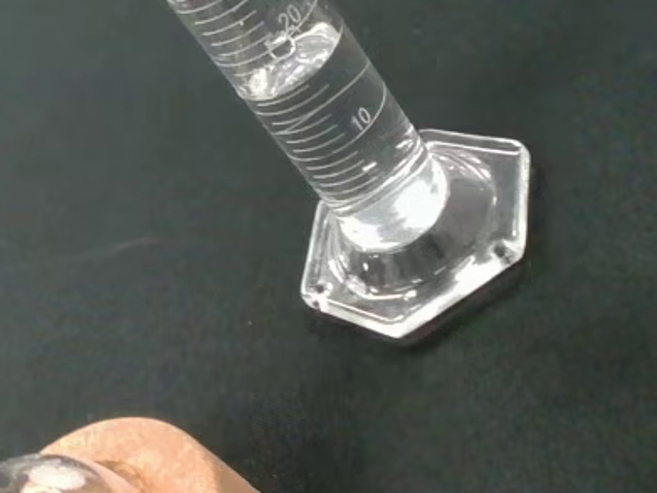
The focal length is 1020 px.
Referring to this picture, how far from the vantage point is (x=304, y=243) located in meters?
0.272

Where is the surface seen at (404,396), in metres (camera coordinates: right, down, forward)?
(0.016, 0.032, 0.224)

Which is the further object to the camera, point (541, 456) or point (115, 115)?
point (115, 115)

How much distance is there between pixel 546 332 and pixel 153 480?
3.37 inches

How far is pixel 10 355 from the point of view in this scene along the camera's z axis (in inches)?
12.26

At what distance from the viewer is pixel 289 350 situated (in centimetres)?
25.0

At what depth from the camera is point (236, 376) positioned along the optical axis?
0.833ft

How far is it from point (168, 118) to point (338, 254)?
12.4cm

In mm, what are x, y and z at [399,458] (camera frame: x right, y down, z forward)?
(15, 44, 214)

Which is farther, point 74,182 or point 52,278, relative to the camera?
point 74,182

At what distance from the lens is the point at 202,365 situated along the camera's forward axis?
0.861ft

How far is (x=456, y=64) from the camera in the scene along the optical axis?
28.7 cm

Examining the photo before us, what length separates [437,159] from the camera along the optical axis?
0.805 feet

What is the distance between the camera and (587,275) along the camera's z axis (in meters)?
0.219

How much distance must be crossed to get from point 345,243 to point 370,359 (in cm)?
3.0

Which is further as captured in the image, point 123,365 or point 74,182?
point 74,182

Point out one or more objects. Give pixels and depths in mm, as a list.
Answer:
- graduated cylinder [308,90]: 210 mm

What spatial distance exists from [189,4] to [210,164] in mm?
125
